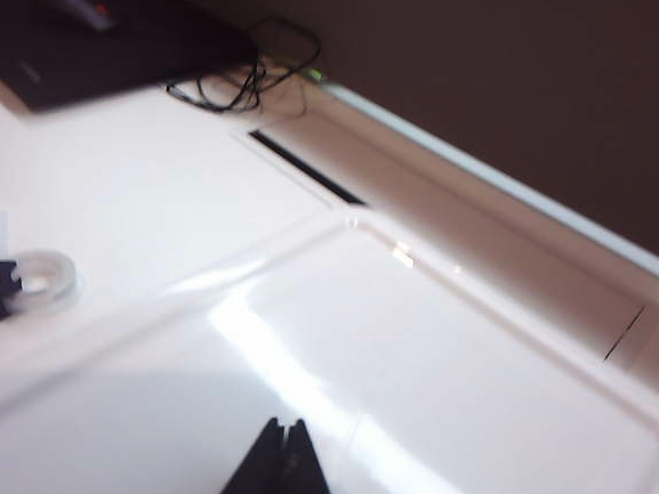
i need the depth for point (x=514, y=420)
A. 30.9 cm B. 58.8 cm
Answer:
A. 30.9 cm
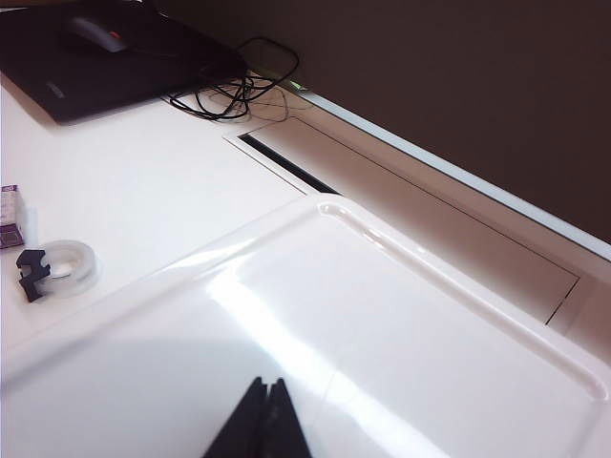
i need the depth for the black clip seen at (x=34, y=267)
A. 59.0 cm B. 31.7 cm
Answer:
B. 31.7 cm
